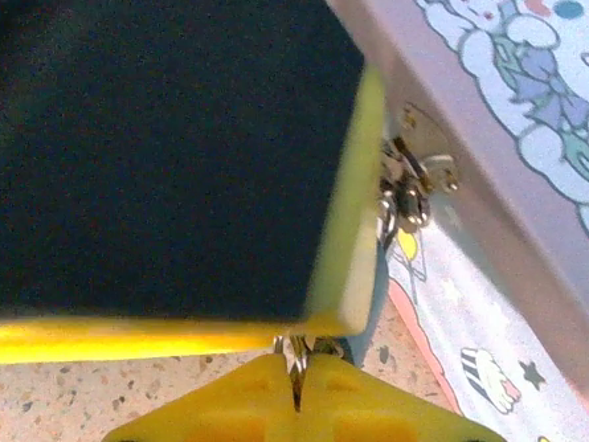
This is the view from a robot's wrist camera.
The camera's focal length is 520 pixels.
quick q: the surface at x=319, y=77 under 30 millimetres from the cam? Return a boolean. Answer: false
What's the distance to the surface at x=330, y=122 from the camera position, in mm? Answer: The camera is 61 millimetres from the surface at x=330, y=122.
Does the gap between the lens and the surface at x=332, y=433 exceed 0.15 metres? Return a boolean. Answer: false
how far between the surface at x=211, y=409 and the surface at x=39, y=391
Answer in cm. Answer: Somewhere around 9 centimetres.
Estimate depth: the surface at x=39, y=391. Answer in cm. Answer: The camera is 14 centimetres from the surface at x=39, y=391.
